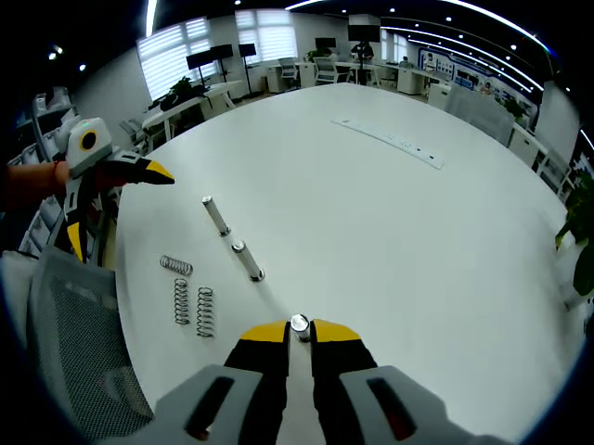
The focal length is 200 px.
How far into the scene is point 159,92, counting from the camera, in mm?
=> Around 2461 mm.
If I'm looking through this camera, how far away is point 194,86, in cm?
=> Around 148.3 cm.
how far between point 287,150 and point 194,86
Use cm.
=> Around 214.0 cm.
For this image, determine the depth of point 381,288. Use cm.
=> Around 17.8 cm.
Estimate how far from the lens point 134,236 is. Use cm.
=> Around 26.2 cm.
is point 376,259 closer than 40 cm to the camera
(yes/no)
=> Yes.
